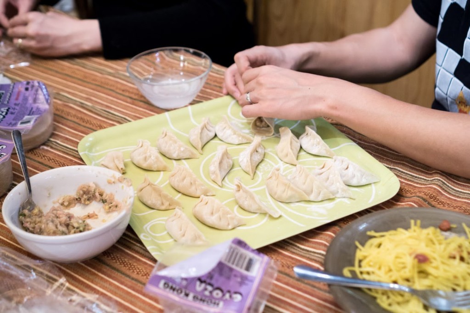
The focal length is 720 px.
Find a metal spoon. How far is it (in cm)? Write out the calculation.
Pixel: (24, 169)
Edges: (16, 129), (30, 211)
Apparent span = sqrt((30 - 16)**2 + (211 - 129)**2) = 83 px
True span ~ 9.8 cm
Depth = focal length * true span / apparent span = 720 * 9.8 / 83 = 85.0 cm
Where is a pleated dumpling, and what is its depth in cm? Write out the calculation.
Pixel: (215, 214)
Edges: (195, 204), (243, 224)
Apparent span = sqrt((243 - 195)**2 + (224 - 204)**2) = 52 px
True span ~ 6.1 cm
Depth = focal length * true span / apparent span = 720 * 6.1 / 52 = 84.5 cm
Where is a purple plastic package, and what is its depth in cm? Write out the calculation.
Pixel: (215, 280)
Edges: (144, 289), (276, 272)
Apparent span = sqrt((276 - 144)**2 + (289 - 272)**2) = 133 px
True span ~ 13.1 cm
Depth = focal length * true span / apparent span = 720 * 13.1 / 133 = 70.9 cm
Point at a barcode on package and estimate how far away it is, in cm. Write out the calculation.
Pixel: (242, 259)
Edges: (226, 253), (258, 267)
Apparent span = sqrt((258 - 226)**2 + (267 - 253)**2) = 35 px
True span ~ 3.6 cm
Depth = focal length * true span / apparent span = 720 * 3.6 / 35 = 74.1 cm
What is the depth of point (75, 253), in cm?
77.2
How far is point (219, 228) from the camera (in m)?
0.85
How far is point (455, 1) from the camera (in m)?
1.03
